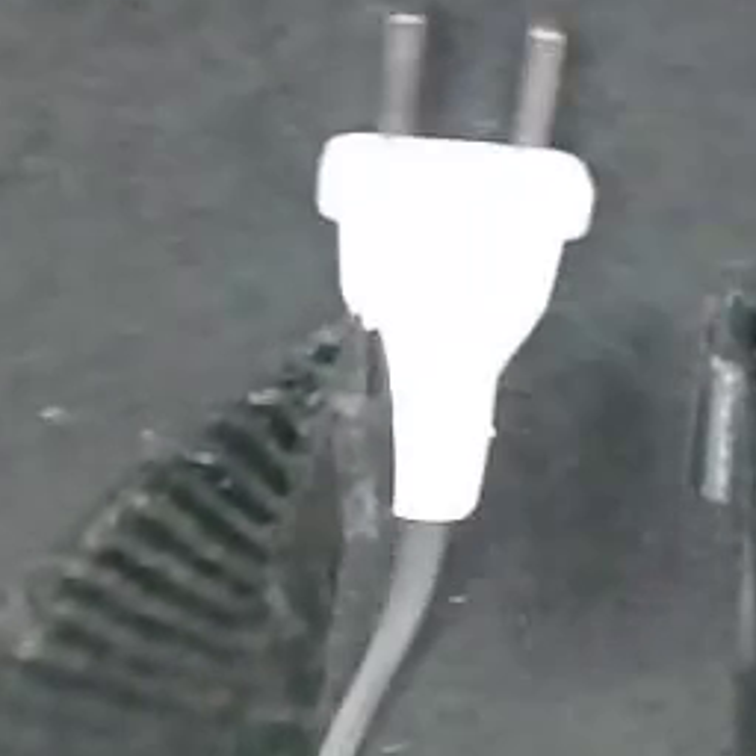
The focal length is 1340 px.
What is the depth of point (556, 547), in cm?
15.4
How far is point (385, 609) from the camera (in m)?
0.16
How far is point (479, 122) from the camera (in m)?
0.13
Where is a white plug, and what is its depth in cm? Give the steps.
Position in the image: (456, 228)
Edges: (341, 268), (556, 268)
Size in pixels = 556 - 341 = 215 px
Physical size ≈ 2.0 cm
Depth = focal length · physical size / size in pixels = 1340 · 2.0 / 215 = 12.5 cm
